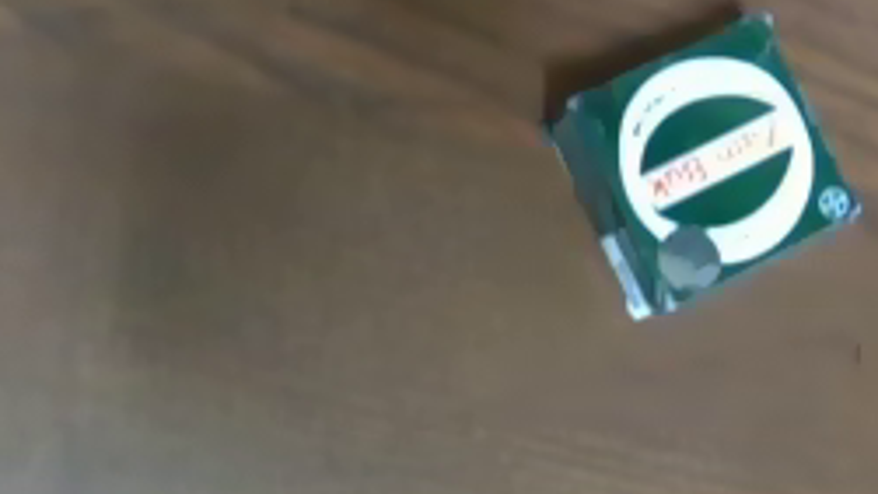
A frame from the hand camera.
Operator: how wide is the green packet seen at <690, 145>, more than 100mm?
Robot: Nope
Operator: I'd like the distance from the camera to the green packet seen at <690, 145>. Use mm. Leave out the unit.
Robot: 306
